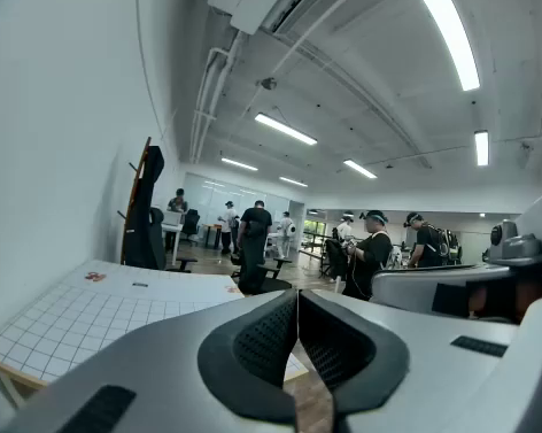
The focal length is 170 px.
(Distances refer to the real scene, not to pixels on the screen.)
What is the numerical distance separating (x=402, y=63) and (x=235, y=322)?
2.90 m

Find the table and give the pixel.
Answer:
[78, 315]

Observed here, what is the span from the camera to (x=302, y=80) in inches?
95.05

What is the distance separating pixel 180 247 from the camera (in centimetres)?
462.6

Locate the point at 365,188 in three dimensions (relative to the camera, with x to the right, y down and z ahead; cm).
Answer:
(310.7, -89.2, 510.7)

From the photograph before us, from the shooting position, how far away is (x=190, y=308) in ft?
2.56

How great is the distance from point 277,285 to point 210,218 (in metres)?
4.16

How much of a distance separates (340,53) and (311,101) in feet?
4.53

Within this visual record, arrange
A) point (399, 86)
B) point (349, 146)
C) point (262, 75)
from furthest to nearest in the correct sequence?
1. point (349, 146)
2. point (262, 75)
3. point (399, 86)

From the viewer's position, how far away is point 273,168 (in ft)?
19.66

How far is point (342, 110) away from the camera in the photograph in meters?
2.88

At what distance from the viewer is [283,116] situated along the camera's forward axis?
3.67 meters

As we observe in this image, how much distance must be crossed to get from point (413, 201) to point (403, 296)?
18.036ft

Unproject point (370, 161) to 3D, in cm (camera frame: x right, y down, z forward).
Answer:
(305.3, -170.3, 463.4)

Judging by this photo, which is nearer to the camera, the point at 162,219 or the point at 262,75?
the point at 162,219

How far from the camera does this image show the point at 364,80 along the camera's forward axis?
185.7 centimetres

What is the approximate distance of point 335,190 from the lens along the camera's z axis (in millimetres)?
5756

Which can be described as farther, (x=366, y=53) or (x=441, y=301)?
(x=366, y=53)
